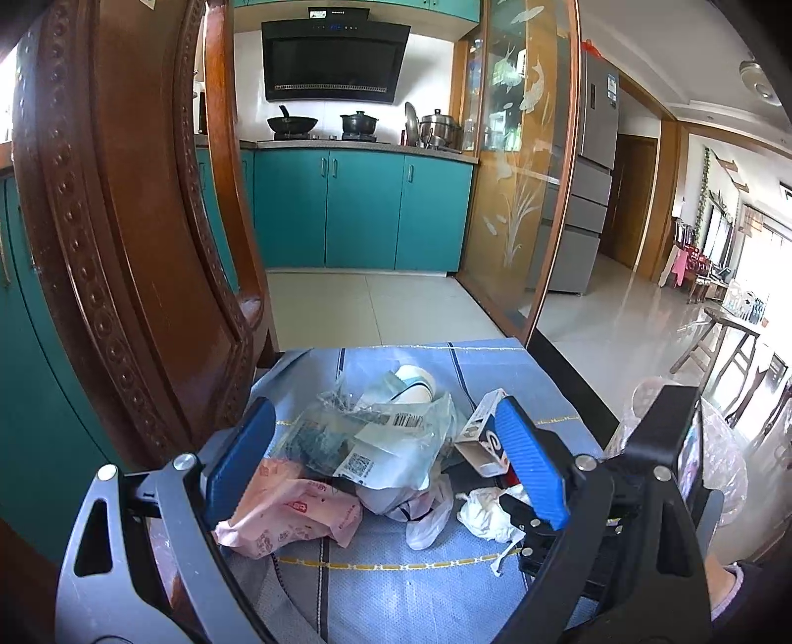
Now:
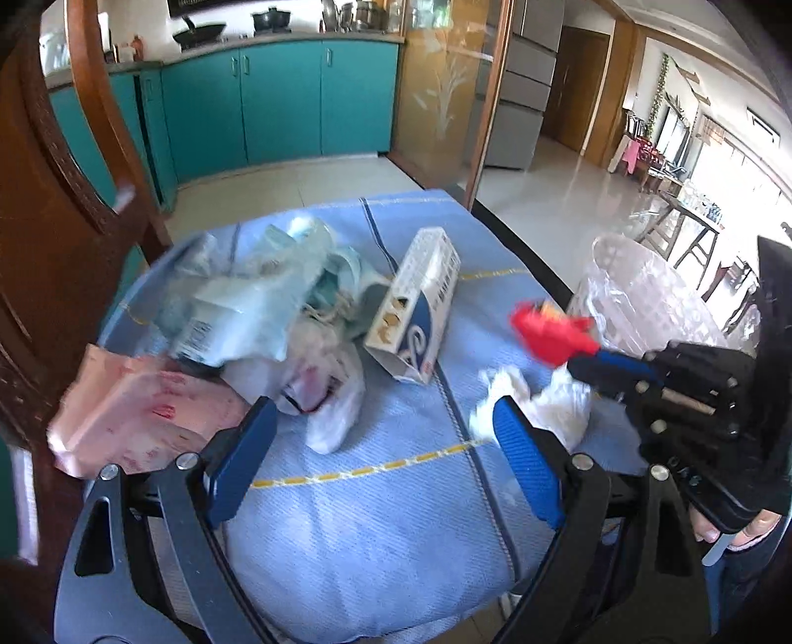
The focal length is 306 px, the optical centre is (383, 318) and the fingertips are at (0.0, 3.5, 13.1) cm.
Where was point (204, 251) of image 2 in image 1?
[338, 386]
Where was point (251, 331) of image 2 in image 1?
[406, 471]
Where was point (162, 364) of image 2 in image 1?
[299, 471]
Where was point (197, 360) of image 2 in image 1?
[357, 482]
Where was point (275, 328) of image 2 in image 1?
[421, 470]
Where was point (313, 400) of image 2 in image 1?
[420, 513]
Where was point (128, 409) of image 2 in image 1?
[277, 503]
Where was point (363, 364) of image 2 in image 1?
[453, 489]
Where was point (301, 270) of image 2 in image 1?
[438, 432]
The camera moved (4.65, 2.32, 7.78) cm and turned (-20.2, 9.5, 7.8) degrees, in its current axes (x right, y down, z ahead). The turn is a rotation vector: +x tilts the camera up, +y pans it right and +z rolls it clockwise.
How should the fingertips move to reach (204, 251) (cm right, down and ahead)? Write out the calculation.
In image 1: (338, 386)
Lens distortion: too large to triangulate
Depth by eye: about 19.5 cm
Right of the camera: about -13.3 cm
Down from the camera: about -5.0 cm
Offset = (right, down, depth) - fingertips = (-13.3, -5.0, 19.5) - (0.0, 3.5, 13.1) = (-13.3, -8.5, 6.4) cm
Between the fingers? no
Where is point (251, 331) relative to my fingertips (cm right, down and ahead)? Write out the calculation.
In image 1: (406, 471)
Lens distortion: too large to triangulate
Depth by eye: about 11.9 cm
Right of the camera: about -5.5 cm
Down from the camera: about 0.5 cm
Offset = (right, down, depth) - fingertips = (-5.5, 0.5, 11.9) - (0.0, 3.5, 13.1) = (-5.5, -3.0, -1.2) cm
Between the fingers? no
